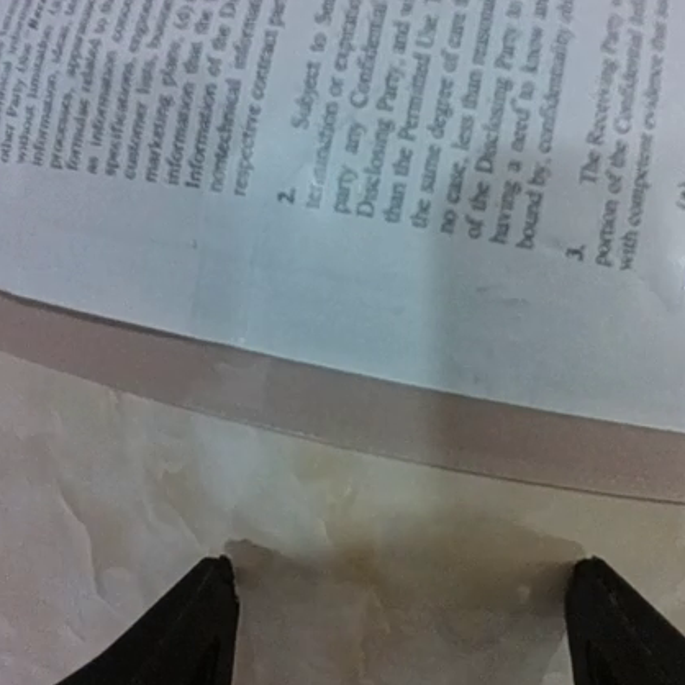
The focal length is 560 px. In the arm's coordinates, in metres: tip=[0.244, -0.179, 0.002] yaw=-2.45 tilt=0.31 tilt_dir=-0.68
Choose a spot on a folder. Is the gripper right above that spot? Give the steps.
Folder: at (371, 410)
Where the gripper would land: (403, 578)
Error right in the image ≈ -0.005 m
Error up in the image ≈ 0.034 m
Image right, in the arm's axes = (cos(yaw), sin(yaw)) = (cos(-2.45), sin(-2.45)) = (-0.770, -0.638)
Image up, in the arm's axes = (-sin(yaw), cos(yaw)) = (0.638, -0.770)
Move = error right · image right + error up · image up = -0.005 · (-0.770, -0.638) + 0.034 · (0.638, -0.770) = (0.026, -0.023) m
Target = tip + move = (0.244, -0.179) + (0.026, -0.023) = (0.270, -0.202) m
Distance to move = √(0.026² + (-0.023)²) = 0.035 m
Lined up (within 0.02 m)? 0.035 ≥ 0.02, so no
